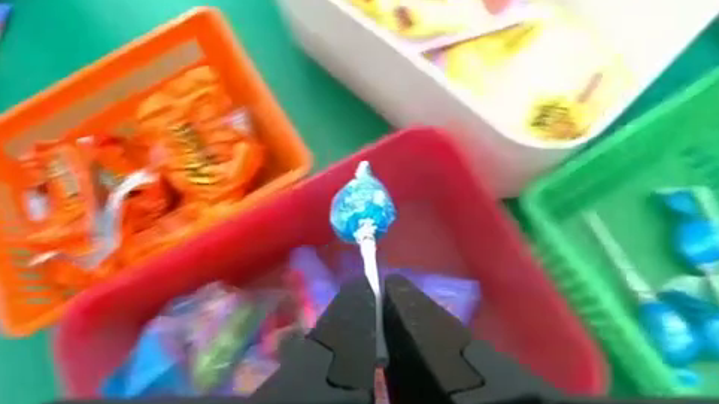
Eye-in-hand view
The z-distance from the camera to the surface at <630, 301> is 24 centimeters.
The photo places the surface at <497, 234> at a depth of 20 centimeters.
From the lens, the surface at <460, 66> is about 25 centimeters away.
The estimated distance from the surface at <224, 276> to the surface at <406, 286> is 16 centimeters.
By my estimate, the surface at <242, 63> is 24 centimeters from the camera.
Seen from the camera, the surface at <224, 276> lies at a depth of 23 centimeters.
